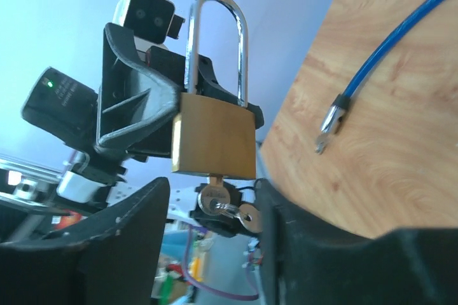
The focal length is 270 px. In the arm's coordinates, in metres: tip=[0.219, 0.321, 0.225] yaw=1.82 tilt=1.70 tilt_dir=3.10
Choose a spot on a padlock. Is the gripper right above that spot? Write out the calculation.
Padlock: pixel (212, 149)
Going straight down, the gripper lands at: (211, 183)
Offset right in the image ≈ 0.012 m
Offset up in the image ≈ 0.015 m
Image right, in the arm's axes = (cos(yaw), sin(yaw)) = (cos(1.82), sin(1.82)) = (-0.247, 0.969)
Image up, in the arm's axes = (-sin(yaw), cos(yaw)) = (-0.969, -0.247)
Move = offset right × image right + offset up × image up = 0.012 × (-0.247, 0.969) + 0.015 × (-0.969, -0.247) = (-0.017, 0.008) m
Goal = tip + move = (0.219, 0.321) + (-0.017, 0.008) = (0.202, 0.329) m
Length of the move = √((-0.017)² + 0.008²) = 0.019 m
Lined up (within 0.02 m)? 0.019 < 0.02, so yes
